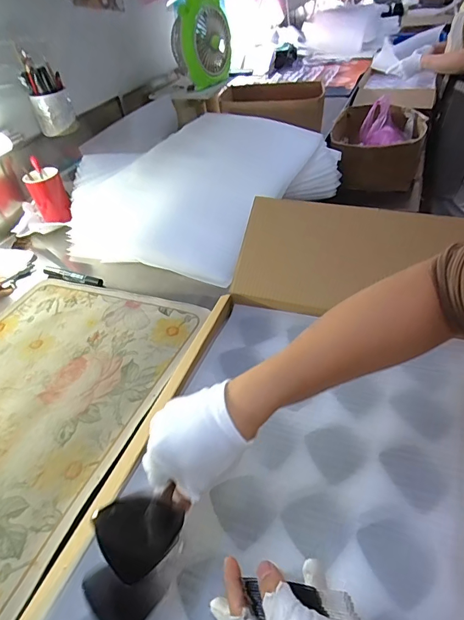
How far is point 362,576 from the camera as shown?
0.382 metres

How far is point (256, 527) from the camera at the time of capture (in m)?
0.432

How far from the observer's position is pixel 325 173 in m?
0.944

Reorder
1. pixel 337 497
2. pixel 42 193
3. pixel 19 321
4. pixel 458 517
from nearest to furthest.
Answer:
pixel 458 517, pixel 337 497, pixel 19 321, pixel 42 193

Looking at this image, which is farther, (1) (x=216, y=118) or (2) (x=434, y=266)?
(1) (x=216, y=118)

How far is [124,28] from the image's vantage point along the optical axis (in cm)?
127.2

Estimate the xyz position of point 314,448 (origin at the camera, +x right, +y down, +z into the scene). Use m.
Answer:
(0.101, 0.169, 0.493)

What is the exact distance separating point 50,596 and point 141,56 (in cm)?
152.7

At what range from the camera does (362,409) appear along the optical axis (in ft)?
1.699

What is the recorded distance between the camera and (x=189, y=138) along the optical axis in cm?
114.1

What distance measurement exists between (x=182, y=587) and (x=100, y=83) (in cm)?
136.9

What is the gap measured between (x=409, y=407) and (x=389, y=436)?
0.053 m

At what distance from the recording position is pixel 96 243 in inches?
34.67

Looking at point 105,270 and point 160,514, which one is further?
point 105,270

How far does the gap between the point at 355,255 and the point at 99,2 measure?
114.5 cm

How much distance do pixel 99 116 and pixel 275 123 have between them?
623 mm

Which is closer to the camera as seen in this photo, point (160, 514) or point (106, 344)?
point (160, 514)

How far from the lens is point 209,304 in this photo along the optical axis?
0.752m

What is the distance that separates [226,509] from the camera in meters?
0.444

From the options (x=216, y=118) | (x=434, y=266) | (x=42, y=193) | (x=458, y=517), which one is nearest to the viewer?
(x=434, y=266)

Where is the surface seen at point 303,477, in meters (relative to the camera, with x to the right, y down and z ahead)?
(0.083, 0.194, 0.470)

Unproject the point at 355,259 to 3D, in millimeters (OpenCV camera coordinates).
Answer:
(200, -82, 648)

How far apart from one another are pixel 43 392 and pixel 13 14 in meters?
0.995
